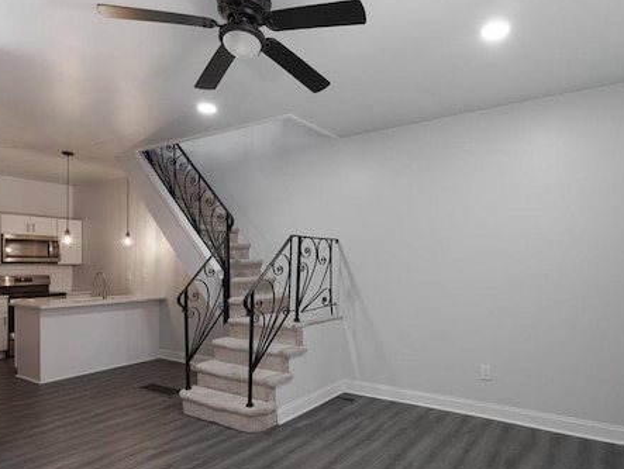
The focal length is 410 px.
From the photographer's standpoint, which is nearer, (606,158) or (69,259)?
(606,158)

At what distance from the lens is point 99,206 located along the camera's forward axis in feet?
25.1

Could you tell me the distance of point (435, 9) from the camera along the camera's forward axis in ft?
7.80

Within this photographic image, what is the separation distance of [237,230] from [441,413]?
11.5 ft

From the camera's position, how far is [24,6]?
268 cm

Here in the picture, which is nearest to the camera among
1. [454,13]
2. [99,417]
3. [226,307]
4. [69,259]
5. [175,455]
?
[454,13]

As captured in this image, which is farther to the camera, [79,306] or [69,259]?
[69,259]

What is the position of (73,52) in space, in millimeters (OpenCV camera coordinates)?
(-1598, -1222, 3177)

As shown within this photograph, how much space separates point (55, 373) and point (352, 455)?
4.11 m

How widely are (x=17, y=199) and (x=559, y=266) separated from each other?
26.8 ft

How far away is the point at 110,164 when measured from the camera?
6.41 meters

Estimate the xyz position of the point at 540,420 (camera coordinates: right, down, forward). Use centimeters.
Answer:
(197, 161, 319)

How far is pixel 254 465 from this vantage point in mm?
2811

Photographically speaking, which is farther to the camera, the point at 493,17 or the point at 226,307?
the point at 226,307

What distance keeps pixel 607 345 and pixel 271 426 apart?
2863 millimetres

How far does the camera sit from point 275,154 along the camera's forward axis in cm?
533

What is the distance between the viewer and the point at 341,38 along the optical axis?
272 cm

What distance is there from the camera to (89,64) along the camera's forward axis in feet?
10.9

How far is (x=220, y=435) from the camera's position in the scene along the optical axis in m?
3.34

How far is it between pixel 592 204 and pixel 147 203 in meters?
4.95

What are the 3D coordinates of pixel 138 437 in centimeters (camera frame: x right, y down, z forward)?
(-139, 167, 340)

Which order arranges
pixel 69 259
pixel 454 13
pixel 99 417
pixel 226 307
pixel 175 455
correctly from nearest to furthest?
pixel 454 13 → pixel 175 455 → pixel 99 417 → pixel 226 307 → pixel 69 259

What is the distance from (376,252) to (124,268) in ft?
15.5
